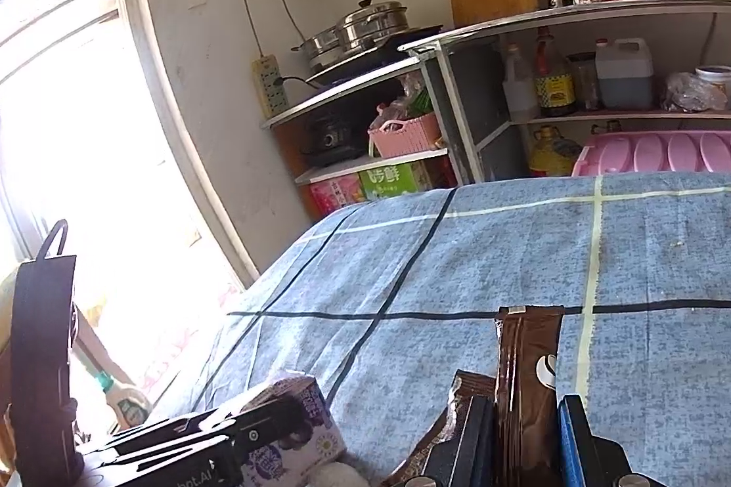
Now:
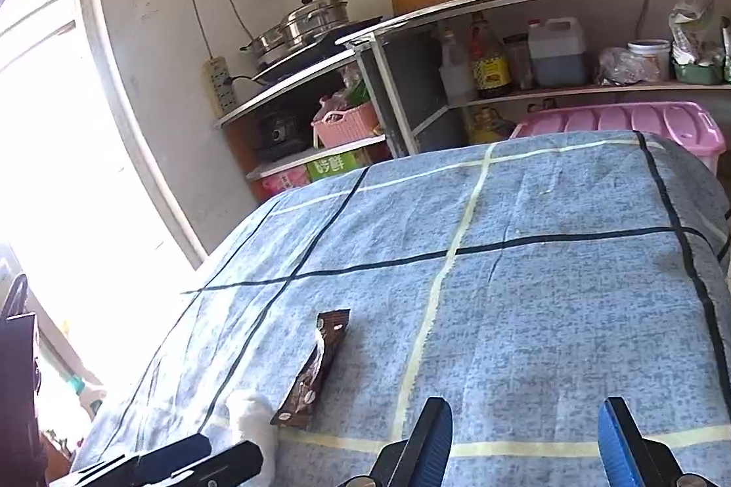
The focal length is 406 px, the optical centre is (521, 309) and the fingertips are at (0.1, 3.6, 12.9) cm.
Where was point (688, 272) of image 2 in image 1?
out of view
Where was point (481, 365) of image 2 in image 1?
[657, 456]
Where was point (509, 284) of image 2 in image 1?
[672, 359]
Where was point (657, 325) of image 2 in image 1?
out of view
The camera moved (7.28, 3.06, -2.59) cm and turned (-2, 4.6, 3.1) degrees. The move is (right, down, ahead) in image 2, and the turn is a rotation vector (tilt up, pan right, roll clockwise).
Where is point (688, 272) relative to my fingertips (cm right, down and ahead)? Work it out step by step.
Match in image 1: out of view, so can't triangulate
Estimated depth ≈ 22.6 cm
Right of the camera ≈ 9.9 cm
Down from the camera ≈ -2.2 cm
Offset = (right, down, depth) - fingertips = (9.9, -2.2, 22.6) - (0.1, 3.6, 12.9) = (9.8, -5.8, 9.7) cm
Would the fingertips close on that exact spot? no
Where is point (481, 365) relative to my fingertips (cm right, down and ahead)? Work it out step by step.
Match in image 1: (657, 456)
Lens distortion: too large to triangulate
Estimated depth ≈ 20.5 cm
Right of the camera = (x - centre x) · depth / focal length = (481 - 521) · 20.5 / 406 = -2.0 cm
Down from the camera = (y - centre y) · depth / focal length = (365 - 309) · 20.5 / 406 = 2.8 cm
Offset = (right, down, depth) - fingertips = (-2.0, 2.8, 20.5) - (0.1, 3.6, 12.9) = (-2.1, -0.8, 7.6) cm
Would the fingertips close on that exact spot? no
